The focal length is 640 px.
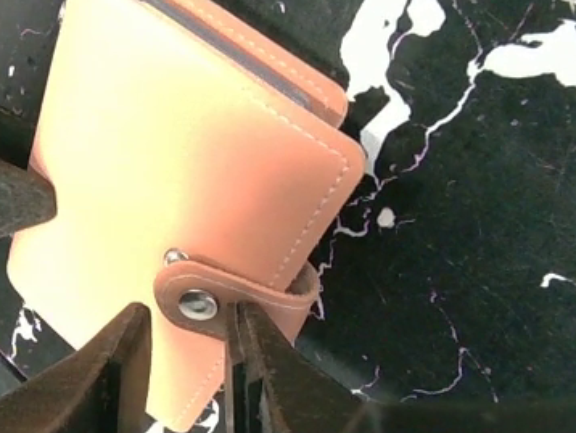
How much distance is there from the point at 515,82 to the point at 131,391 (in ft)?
0.301

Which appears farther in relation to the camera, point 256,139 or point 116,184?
point 116,184

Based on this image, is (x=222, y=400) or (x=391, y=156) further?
(x=222, y=400)

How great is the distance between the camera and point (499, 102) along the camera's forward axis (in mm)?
125

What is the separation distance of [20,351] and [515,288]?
0.181 metres

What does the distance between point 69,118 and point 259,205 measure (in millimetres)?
55

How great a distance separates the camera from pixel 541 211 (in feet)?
0.420

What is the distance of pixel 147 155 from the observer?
0.477 feet

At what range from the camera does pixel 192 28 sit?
134 mm

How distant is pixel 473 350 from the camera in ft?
0.472

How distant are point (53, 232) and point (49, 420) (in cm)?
10.7

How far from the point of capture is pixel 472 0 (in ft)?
0.399

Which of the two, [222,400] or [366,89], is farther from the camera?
[222,400]

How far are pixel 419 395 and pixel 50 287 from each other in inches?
4.22

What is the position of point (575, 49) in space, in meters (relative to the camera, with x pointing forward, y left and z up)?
(0.117, -0.050, 0.029)

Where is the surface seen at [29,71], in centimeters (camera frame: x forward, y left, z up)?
(18.0, 7.6, 4.3)

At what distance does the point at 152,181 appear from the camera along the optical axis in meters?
0.147

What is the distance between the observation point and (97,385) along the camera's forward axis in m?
0.088

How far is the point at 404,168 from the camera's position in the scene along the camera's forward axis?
0.452 feet

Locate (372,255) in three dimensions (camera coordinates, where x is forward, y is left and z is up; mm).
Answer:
(148, -19, -9)

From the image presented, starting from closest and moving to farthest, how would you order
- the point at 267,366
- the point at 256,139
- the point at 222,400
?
the point at 267,366 → the point at 256,139 → the point at 222,400

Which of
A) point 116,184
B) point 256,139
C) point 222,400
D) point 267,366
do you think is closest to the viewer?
point 267,366
